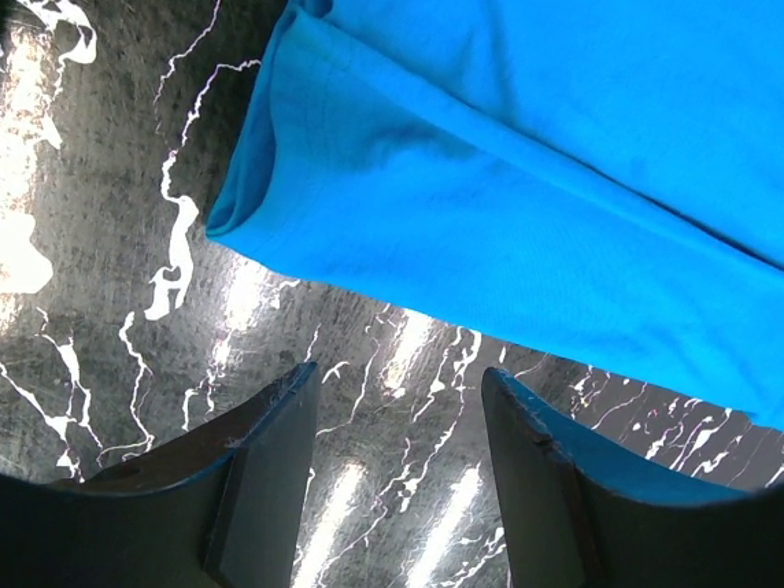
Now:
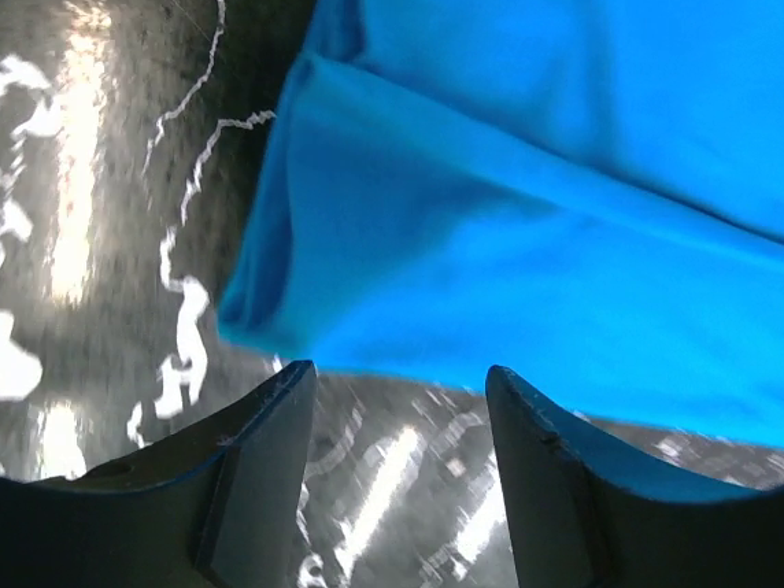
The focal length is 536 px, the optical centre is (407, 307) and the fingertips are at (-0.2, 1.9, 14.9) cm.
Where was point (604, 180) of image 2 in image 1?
[512, 134]
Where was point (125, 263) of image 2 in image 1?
[133, 177]
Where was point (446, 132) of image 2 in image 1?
[389, 78]
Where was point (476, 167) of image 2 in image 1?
[412, 111]
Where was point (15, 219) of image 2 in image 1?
[49, 132]
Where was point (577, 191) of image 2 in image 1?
[492, 140]
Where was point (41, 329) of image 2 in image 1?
[56, 232]
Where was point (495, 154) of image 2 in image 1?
[426, 100]
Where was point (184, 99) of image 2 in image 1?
[192, 44]
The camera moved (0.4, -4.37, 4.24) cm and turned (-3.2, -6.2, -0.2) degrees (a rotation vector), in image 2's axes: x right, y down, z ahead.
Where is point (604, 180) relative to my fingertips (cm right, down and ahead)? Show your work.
Match in image 1: (512, 134)
Lens distortion: small
Corrected for the turn = (512, 134) rotated by (3.2, 6.2, 0.2) degrees = (577, 95)
Disparity in y = 95 - 180 = -85 px
Pixels from centre = 95 - 307 = -212 px
Depth = (focal length * move down - pixels from centre * move ahead) / disparity = (536 * (-4.37) - (-212) * 4.24) / (-85) = (-2342.32 - (-898.88)) / (-85) = -1443.44 / (-85) = 17.0 cm
Right of the camera = (x - centre x) * depth / focal length = (604 - 407) * 17.0 / 536 = 6.2 cm
Down from the camera = (y - centre y) * depth / focal length = (180 - 307) * 17.0 / 536 = -4.0 cm
From the fingertips = (right, down, depth) - fingertips = (6.2, -4.0, 17.0) - (-0.2, 1.9, 14.9) = (6.4, -5.9, 2.1) cm
Is that point where the fingertips would close? no
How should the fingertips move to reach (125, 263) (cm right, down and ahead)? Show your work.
Match in image 1: (133, 177)
Lens distortion: small
Corrected for the turn = (133, 177) rotated by (3.2, 6.2, 0.2) degrees = (200, 151)
Disparity in y = 151 - 263 = -112 px
Pixels from centre = 151 - 307 = -156 px
Depth = (focal length * move down - pixels from centre * move ahead) / disparity = (536 * (-4.37) - (-156) * 4.24) / (-112) = (-2342.32 - (-661.44)) / (-112) = -1680.88 / (-112) = 15.0 cm
Right of the camera = (x - centre x) * depth / focal length = (125 - 407) * 15.0 / 536 = -7.9 cm
Down from the camera = (y - centre y) * depth / focal length = (263 - 307) * 15.0 / 536 = -1.2 cm
From the fingertips = (right, down, depth) - fingertips = (-7.9, -1.2, 15.0) - (-0.2, 1.9, 14.9) = (-7.7, -3.1, 0.1) cm
Is that point where the fingertips would close? no
